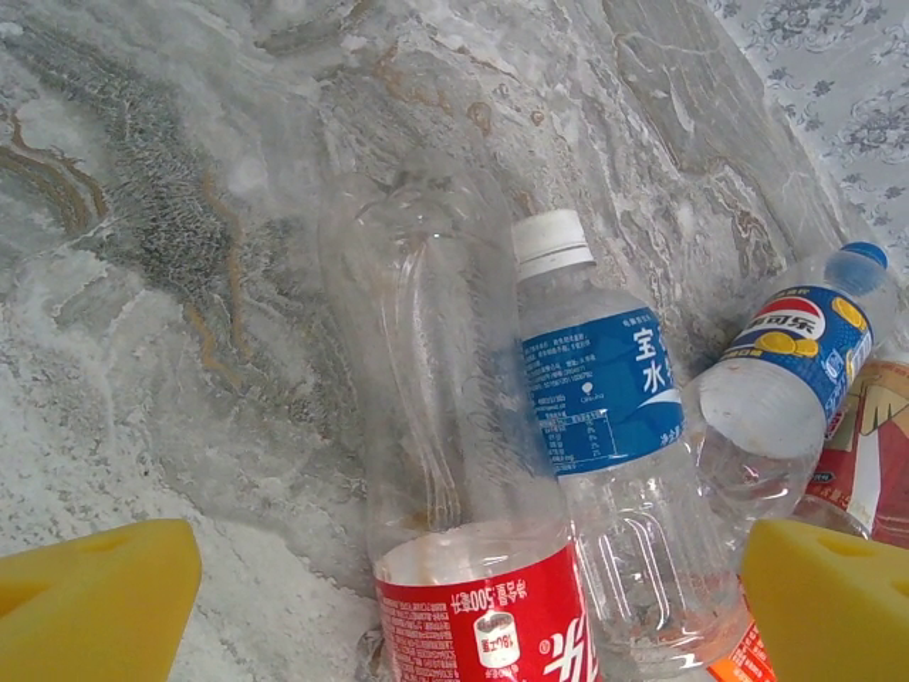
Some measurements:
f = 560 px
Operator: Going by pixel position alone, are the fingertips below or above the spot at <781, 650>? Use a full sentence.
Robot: The fingertips appear above the spot at <781, 650> in the image.
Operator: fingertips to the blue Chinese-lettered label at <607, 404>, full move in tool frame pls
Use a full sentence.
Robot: The TCP reaches the blue Chinese-lettered label at <607, 404> after a tool-frame translation of 4.4 cm to the right, 2.3 cm down and 8.4 cm forward.
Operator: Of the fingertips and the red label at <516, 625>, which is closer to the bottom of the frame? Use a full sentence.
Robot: The red label at <516, 625> is closer to the bottom edge than the fingertips.
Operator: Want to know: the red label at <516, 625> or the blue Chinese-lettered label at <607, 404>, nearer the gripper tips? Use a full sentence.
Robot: Of the red label at <516, 625> and the blue Chinese-lettered label at <607, 404>, the manipulator's fingertips sit nearer to the red label.
